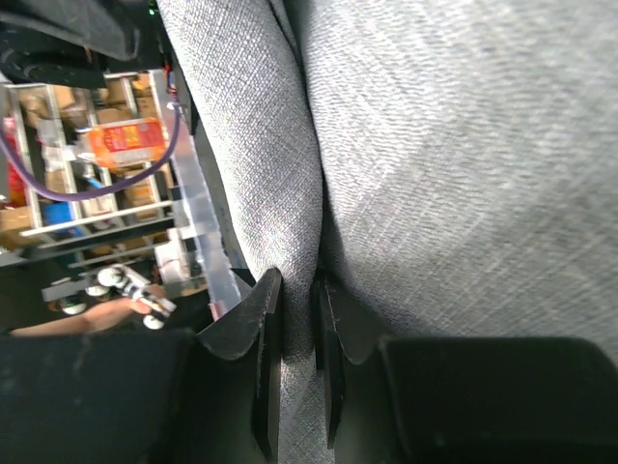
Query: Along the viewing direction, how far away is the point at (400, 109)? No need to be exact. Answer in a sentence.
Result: The depth of the point at (400, 109) is 0.09 meters.
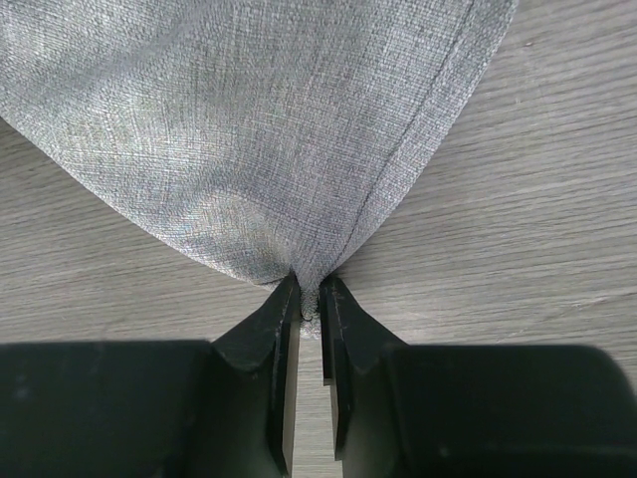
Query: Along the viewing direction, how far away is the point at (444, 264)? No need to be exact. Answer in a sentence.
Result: The depth of the point at (444, 264) is 0.14 meters.
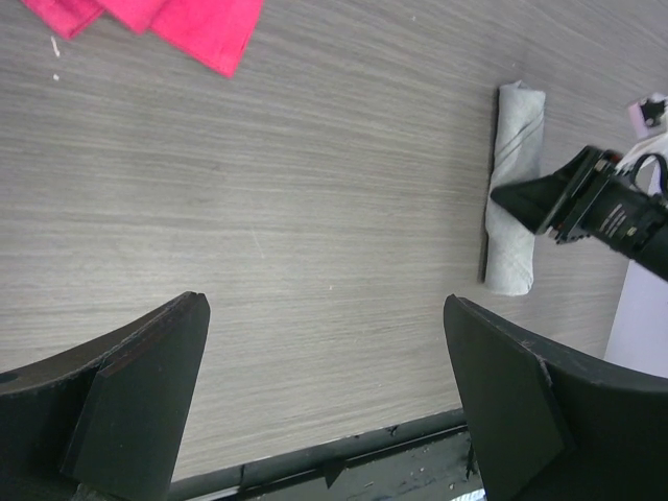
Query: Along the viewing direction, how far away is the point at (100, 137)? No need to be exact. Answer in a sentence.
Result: The depth of the point at (100, 137) is 0.27 meters.
